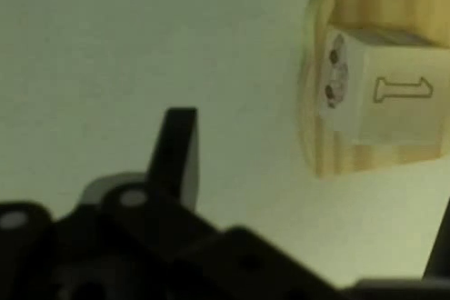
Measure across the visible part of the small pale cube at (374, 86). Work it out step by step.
Physical span: about 4.0 cm
Opposite edges: (320, 81), (448, 94)
Apparent span = sqrt((448 - 320)^2 + (94 - 81)^2) = 129 px
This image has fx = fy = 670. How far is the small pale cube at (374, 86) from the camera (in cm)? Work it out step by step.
Distance from the camera = focal length * physical span / apparent span = 670 * 4.0 / 129 = 20.8 cm
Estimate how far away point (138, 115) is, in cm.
22.0
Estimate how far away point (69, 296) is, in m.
0.112
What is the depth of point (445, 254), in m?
0.293
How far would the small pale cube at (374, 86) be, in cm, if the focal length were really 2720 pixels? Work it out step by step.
Distance from the camera = focal length * physical span / apparent span = 2720 * 4.0 / 129 = 84.3 cm
